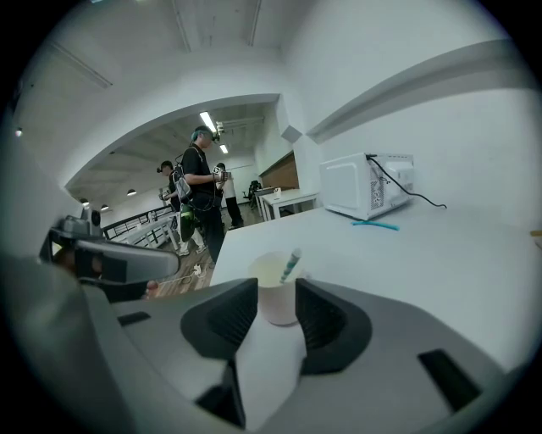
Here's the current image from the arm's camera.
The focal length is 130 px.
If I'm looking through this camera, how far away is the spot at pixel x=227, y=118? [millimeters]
3048 millimeters.

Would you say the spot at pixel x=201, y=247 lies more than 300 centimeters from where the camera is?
Nope.

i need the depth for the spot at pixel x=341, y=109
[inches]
31.6 inches.

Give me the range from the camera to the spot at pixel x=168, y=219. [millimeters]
2159 millimeters.

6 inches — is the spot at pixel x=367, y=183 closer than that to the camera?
Nope.

